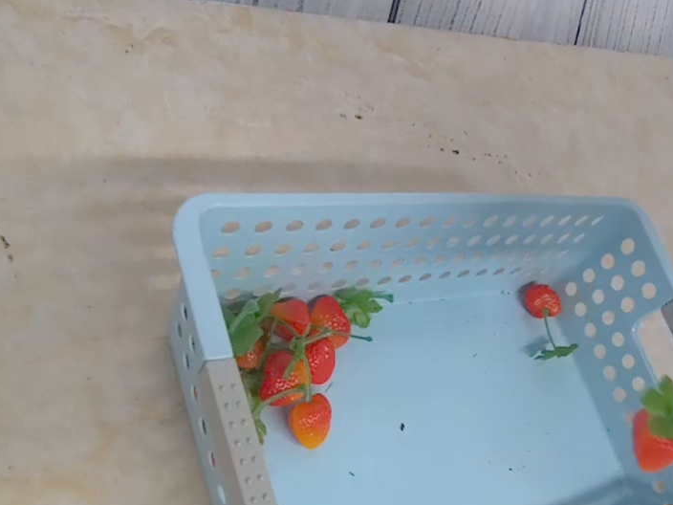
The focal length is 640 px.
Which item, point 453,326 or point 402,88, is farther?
point 402,88

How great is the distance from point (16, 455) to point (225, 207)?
125 mm

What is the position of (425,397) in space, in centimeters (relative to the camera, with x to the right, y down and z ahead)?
(5.0, 7.8, 35.2)

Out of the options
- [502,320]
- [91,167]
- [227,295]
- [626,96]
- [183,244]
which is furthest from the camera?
[626,96]

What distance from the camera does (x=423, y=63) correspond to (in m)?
0.525

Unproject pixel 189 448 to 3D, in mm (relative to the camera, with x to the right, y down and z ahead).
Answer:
(-66, 84, 281)

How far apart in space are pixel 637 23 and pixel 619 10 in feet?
0.135

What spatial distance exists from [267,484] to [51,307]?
0.142 m

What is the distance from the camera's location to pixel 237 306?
12.11 inches

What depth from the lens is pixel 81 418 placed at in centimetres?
26.9

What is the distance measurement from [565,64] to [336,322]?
1.385ft

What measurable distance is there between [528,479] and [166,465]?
0.205m

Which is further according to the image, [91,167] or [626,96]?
[626,96]

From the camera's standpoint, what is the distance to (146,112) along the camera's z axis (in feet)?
1.227

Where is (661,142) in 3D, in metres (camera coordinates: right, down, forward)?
(0.315, -0.093, 0.647)

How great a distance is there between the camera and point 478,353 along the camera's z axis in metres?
0.386

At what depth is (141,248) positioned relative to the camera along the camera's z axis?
326 millimetres

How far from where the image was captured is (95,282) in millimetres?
305

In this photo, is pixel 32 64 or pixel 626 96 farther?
pixel 626 96

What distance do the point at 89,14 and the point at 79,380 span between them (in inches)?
8.18

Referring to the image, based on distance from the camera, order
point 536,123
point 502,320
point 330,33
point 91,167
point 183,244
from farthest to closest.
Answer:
point 536,123 > point 330,33 > point 502,320 > point 91,167 > point 183,244

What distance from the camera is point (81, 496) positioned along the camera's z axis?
25.2cm

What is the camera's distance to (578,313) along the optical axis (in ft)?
1.352
